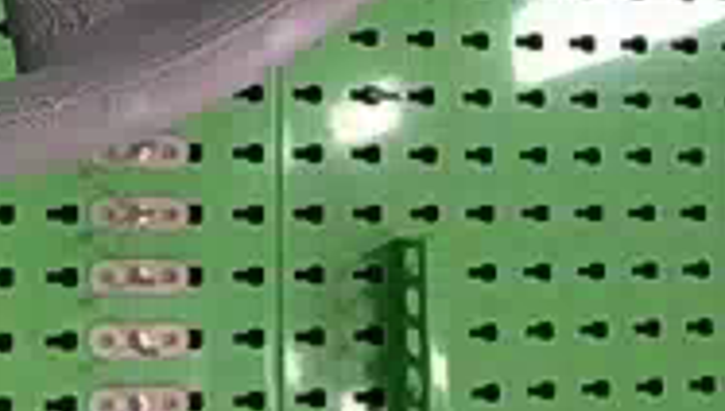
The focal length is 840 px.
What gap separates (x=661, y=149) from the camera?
0.757 metres

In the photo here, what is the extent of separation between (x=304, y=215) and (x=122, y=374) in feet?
0.619

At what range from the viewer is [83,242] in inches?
24.21

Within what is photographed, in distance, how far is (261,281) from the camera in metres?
0.659

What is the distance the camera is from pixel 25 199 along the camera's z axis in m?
0.605

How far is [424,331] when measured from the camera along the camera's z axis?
621mm

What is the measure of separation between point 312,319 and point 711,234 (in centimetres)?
35.3

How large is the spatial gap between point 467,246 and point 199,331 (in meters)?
0.226

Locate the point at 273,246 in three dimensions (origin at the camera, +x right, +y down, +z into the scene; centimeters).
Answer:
(-7.2, 3.2, 65.9)

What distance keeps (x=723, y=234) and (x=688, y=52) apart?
15.9cm

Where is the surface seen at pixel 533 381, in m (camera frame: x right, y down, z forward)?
(0.134, 0.142, 0.722)

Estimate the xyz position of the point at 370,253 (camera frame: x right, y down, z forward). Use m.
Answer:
(0.003, 0.038, 0.679)

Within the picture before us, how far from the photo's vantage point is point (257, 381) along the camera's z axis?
65.4 centimetres

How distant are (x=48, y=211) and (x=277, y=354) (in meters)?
0.209

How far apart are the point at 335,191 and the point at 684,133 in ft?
1.018

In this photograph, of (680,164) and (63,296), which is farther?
(680,164)

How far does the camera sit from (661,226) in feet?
2.477

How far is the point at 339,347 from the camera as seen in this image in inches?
26.46

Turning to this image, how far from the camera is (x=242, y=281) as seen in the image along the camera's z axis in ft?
2.151

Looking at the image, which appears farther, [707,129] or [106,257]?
[707,129]
